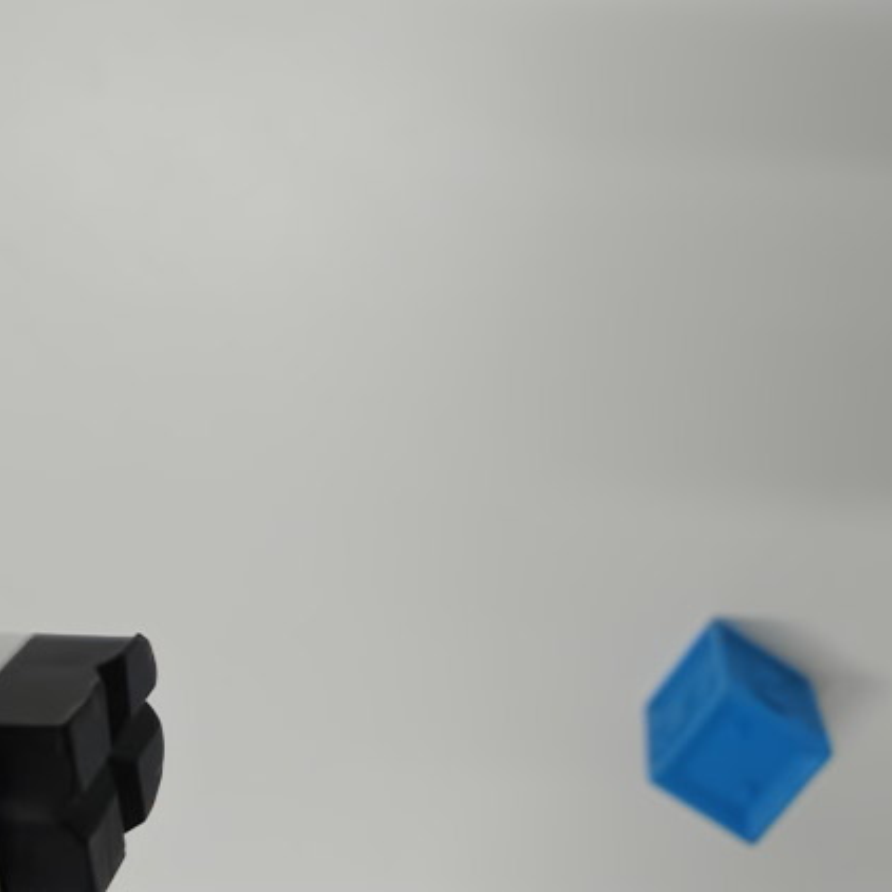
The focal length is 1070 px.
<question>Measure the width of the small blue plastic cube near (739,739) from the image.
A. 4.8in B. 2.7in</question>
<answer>B</answer>
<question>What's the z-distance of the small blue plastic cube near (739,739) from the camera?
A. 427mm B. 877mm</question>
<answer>A</answer>
